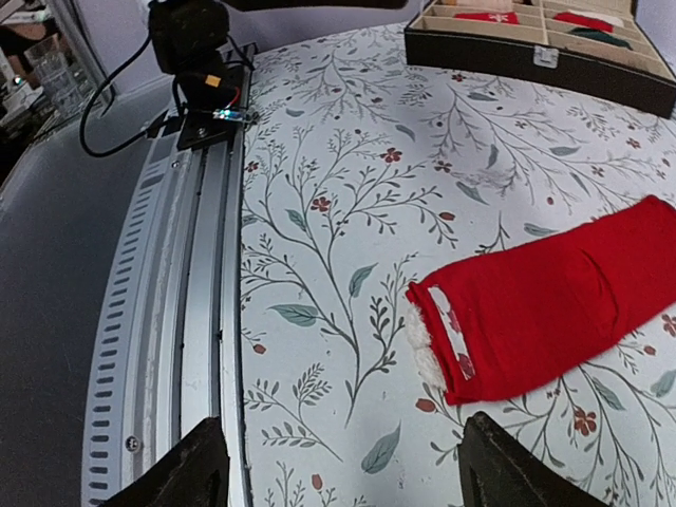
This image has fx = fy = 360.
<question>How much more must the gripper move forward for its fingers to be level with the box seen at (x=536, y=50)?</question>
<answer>31.3 cm</answer>
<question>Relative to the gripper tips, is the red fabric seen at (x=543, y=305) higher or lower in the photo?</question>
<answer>higher</answer>
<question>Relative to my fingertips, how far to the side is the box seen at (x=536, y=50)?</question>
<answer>21.5 cm to the right</answer>
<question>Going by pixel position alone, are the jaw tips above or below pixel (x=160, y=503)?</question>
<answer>above</answer>
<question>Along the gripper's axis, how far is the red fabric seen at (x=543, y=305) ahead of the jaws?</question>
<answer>9.3 cm</answer>
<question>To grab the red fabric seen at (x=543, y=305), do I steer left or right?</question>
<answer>right</answer>
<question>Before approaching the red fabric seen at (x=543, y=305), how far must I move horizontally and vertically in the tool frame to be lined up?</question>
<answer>11.9 cm to the right / 2.2 cm down</answer>
